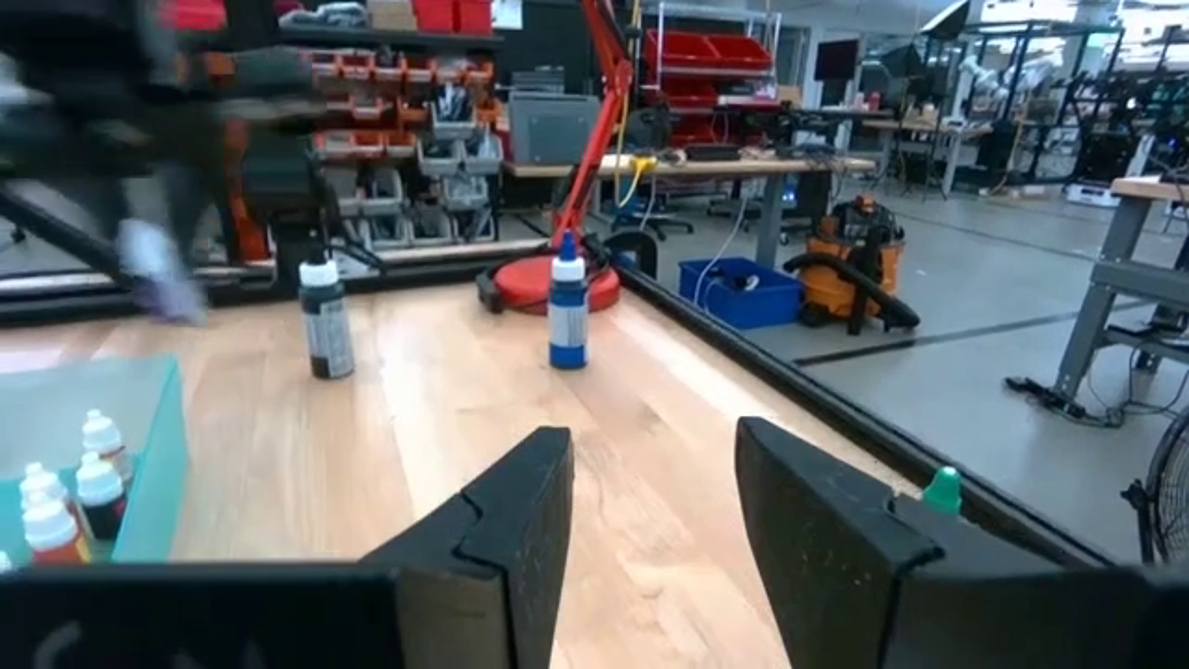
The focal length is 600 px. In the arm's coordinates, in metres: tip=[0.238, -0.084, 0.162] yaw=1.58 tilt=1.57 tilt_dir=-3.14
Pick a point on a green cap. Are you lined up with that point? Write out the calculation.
Green cap: pixel (948, 491)
Where the gripper would land if it went straight down: below the image
Gap right in the image ≈ 0.106 m
Gap up in the image ≈ 0.070 m
Image right, in the arm's axes = (cos(yaw), sin(yaw)) = (cos(1.58), sin(1.58)) = (-0.009, 1.000)
Image up, in the arm's axes = (-sin(yaw), cos(yaw)) = (-1.000, -0.009)
Move = gap right × image right + gap up × image up = 0.106 × (-0.009, 1.000) + 0.070 × (-1.000, -0.009) = (-0.071, 0.105) m
New position = tip + move = (0.238, -0.084) + (-0.071, 0.105) = (0.167, 0.021) m
Distance to move = √((-0.071)² + 0.105²) = 0.127 m
Lined up (within 0.02 m)? 0.127 ≥ 0.02, so no
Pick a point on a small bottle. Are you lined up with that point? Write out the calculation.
Small bottle: pixel (101, 484)
Where the gripper would land if it went straight down: below the image
Gap right in the image ≈ -0.263 m
Gap up in the image ≈ 0.164 m
Image right, in the arm's axes = (cos(yaw), sin(yaw)) = (cos(1.58), sin(1.58)) = (-0.009, 1.000)
Image up, in the arm's axes = (-sin(yaw), cos(yaw)) = (-1.000, -0.009)
Move = gap right × image right + gap up × image up = -0.263 × (-0.009, 1.000) + 0.164 × (-1.000, -0.009) = (-0.162, -0.264) m
New position = tip + move = (0.238, -0.084) + (-0.162, -0.264) = (0.076, -0.348) m
Distance to move = √((-0.162)² + (-0.264)²) = 0.310 m
Lined up (within 0.02 m)? 0.310 ≥ 0.02, so no
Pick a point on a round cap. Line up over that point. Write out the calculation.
Round cap: pixel (320, 275)
Where the gripper would land if it went straight down: below the image
Gap right in the image ≈ -0.231 m
Gap up in the image ≈ 0.371 m
Image right, in the arm's axes = (cos(yaw), sin(yaw)) = (cos(1.58), sin(1.58)) = (-0.009, 1.000)
Image up, in the arm's axes = (-sin(yaw), cos(yaw)) = (-1.000, -0.009)
Move = gap right × image right + gap up × image up = -0.231 × (-0.009, 1.000) + 0.371 × (-1.000, -0.009) = (-0.369, -0.234) m
New position = tip + move = (0.238, -0.084) + (-0.369, -0.234) = (-0.131, -0.318) m
Distance to move = √((-0.369)² + (-0.234)²) = 0.437 m
Lined up before moving (within 0.02 m)? 0.437 ≥ 0.02, so no
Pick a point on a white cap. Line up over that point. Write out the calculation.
White cap: pixel (101, 433)
Where the gripper would land if it went straight down: below the image
Gap right in the image ≈ -0.295 m
Gap up in the image ≈ 0.207 m
Image right, in the arm's axes = (cos(yaw), sin(yaw)) = (cos(1.58), sin(1.58)) = (-0.009, 1.000)
Image up, in the arm's axes = (-sin(yaw), cos(yaw)) = (-1.000, -0.009)
Move = gap right × image right + gap up × image up = -0.295 × (-0.009, 1.000) + 0.207 × (-1.000, -0.009) = (-0.204, -0.297) m
New position = tip + move = (0.238, -0.084) + (-0.204, -0.297) = (0.034, -0.381) m
Distance to move = √((-0.204)² + (-0.297)²) = 0.360 m
Lined up before moving (within 0.02 m)? 0.360 ≥ 0.02, so no
